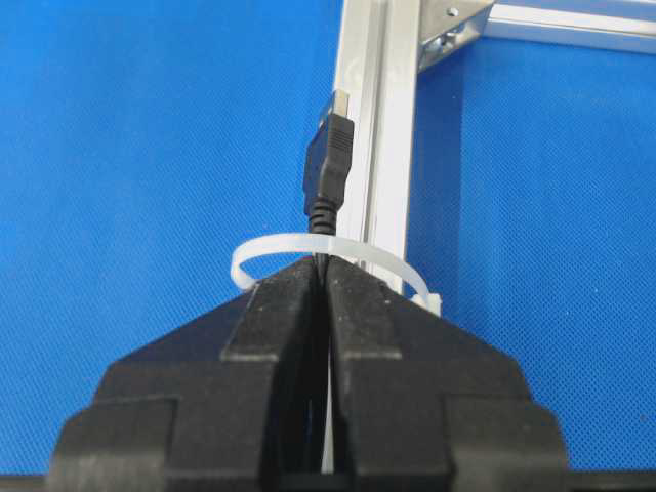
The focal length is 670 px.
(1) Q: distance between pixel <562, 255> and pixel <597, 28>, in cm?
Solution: 10.2 cm
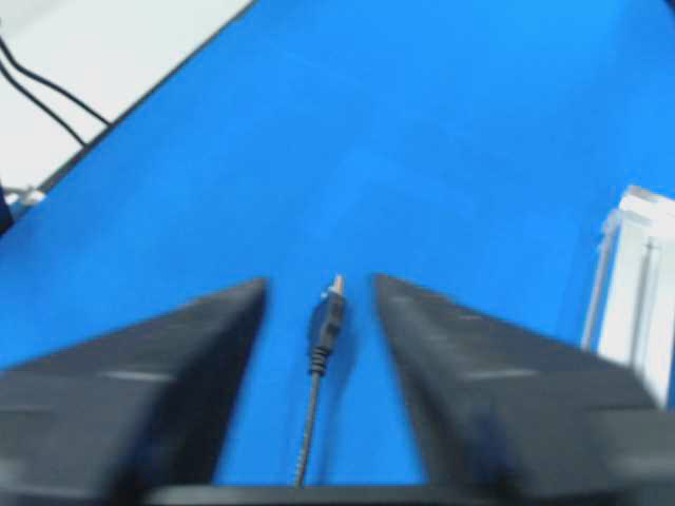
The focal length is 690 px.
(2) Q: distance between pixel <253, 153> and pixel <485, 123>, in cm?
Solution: 13.6 cm
